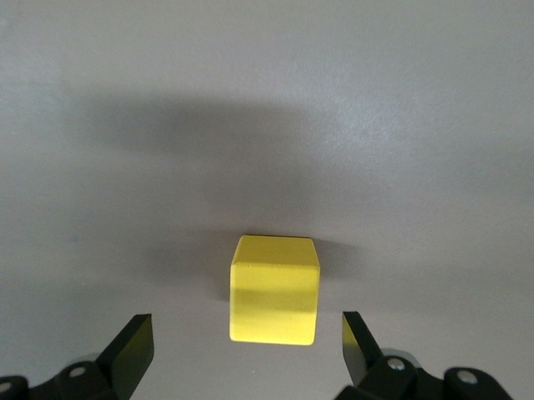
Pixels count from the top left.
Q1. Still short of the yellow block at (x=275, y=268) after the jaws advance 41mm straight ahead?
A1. No

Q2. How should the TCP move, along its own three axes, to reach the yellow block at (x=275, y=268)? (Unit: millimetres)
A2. 15mm right, 20mm up, 18mm forward

